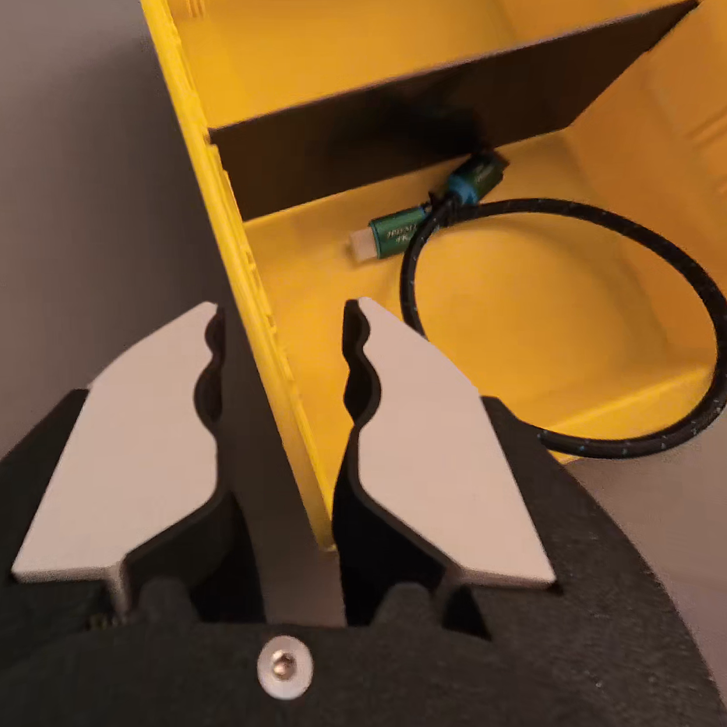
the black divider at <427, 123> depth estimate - 20 cm.
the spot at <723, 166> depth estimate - 21 cm.
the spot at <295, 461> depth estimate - 13 cm.
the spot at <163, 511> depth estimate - 7 cm.
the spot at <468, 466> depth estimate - 8 cm.
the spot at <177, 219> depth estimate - 23 cm.
